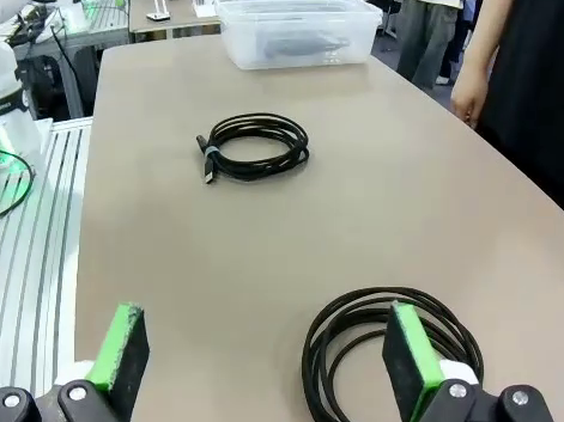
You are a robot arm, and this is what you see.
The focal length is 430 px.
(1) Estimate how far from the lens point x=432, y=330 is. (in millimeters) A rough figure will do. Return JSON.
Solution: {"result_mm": 352}
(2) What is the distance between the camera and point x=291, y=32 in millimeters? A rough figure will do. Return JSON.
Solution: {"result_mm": 778}
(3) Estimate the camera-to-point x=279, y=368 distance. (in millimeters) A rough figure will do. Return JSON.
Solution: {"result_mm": 330}
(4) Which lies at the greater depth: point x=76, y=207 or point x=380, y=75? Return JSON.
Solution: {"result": "point x=380, y=75"}
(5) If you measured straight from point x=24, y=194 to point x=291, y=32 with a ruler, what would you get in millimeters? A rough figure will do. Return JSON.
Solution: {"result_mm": 597}
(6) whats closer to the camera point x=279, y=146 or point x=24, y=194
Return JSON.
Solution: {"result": "point x=279, y=146"}
